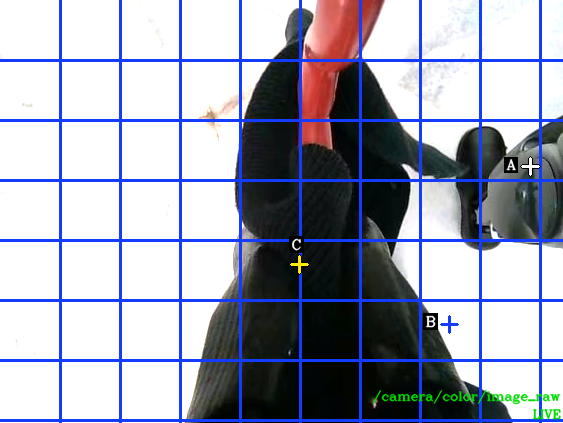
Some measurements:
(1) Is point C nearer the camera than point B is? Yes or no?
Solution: yes
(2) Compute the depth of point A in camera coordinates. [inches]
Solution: around 11.2 inches
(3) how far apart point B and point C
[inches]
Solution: around 26.6 inches
